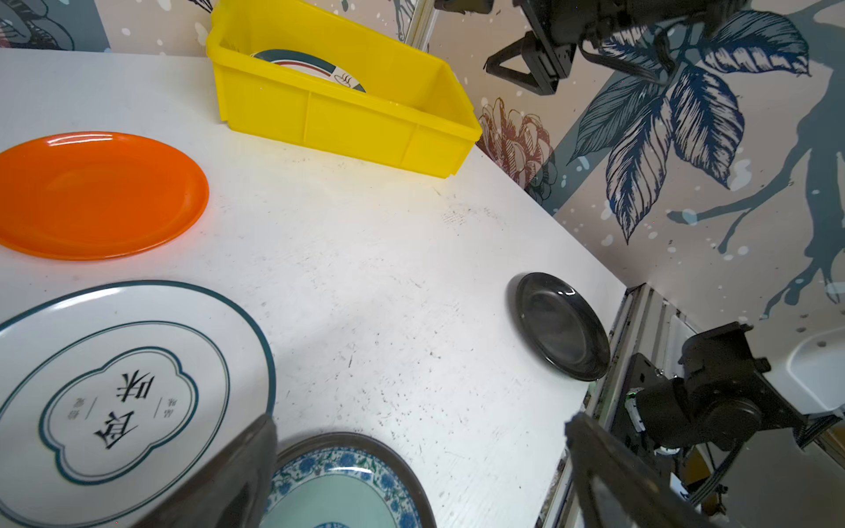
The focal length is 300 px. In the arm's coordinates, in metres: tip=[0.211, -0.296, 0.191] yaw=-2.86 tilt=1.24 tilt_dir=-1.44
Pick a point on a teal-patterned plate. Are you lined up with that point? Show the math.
Teal-patterned plate: pixel (347, 485)
Where the gripper would land if it went straight down: (325, 495)
Offset right in the image ≈ 0.015 m
Offset up in the image ≈ 0.006 m
Image right, in the arm's axes = (cos(yaw), sin(yaw)) = (cos(-2.86), sin(-2.86)) = (-0.961, -0.278)
Image up, in the arm's axes = (-sin(yaw), cos(yaw)) = (0.278, -0.961)
Move = offset right · image right + offset up · image up = 0.015 · (-0.961, -0.278) + 0.006 · (0.278, -0.961) = (-0.013, -0.010) m
New position = tip + move = (0.211, -0.296) + (-0.013, -0.010) = (0.198, -0.306) m
Distance to move = √((-0.013)² + (-0.010)²) = 0.016 m
Lined up (within 0.02 m)? 0.016 < 0.02, so yes
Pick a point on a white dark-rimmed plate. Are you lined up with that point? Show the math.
White dark-rimmed plate: pixel (114, 387)
Where the gripper would land if it went straight down: (325, 495)
Offset right in the image ≈ -0.153 m
Offset up in the image ≈ 0.050 m
Image right, in the arm's axes = (cos(yaw), sin(yaw)) = (cos(-2.86), sin(-2.86)) = (-0.961, -0.278)
Image up, in the arm's axes = (-sin(yaw), cos(yaw)) = (0.278, -0.961)
Move = offset right · image right + offset up · image up = -0.153 · (-0.961, -0.278) + 0.050 · (0.278, -0.961) = (0.161, -0.006) m
New position = tip + move = (0.211, -0.296) + (0.161, -0.006) = (0.372, -0.302) m
Distance to move = √(0.161² + (-0.006)²) = 0.161 m
Lined up (within 0.02 m)? 0.161 ≥ 0.02, so no
